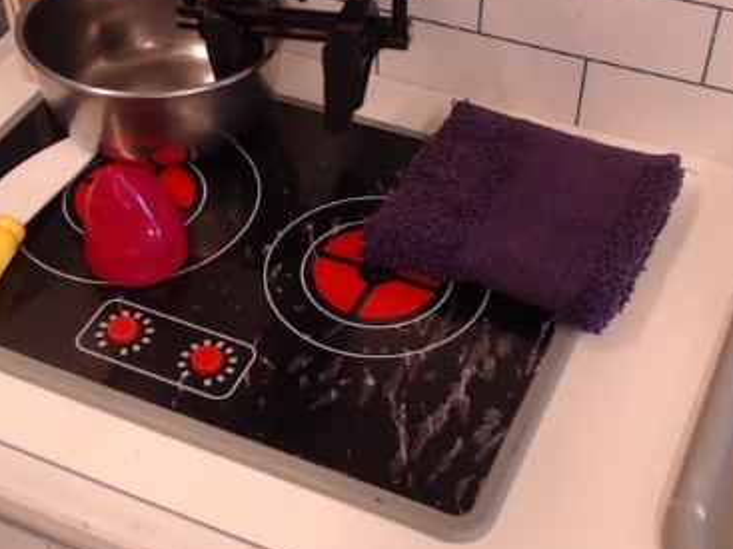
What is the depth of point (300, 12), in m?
0.507
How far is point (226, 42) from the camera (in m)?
0.511
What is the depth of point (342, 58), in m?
0.500
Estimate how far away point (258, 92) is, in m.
0.547
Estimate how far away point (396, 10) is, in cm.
49.4
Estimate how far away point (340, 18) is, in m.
0.493
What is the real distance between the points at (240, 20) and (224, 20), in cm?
0.9
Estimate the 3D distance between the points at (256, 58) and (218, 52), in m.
0.027
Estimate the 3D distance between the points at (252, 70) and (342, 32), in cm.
5.9
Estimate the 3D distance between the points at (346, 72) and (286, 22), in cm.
3.4
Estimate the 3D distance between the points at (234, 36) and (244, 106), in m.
0.035
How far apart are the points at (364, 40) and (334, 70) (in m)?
0.018
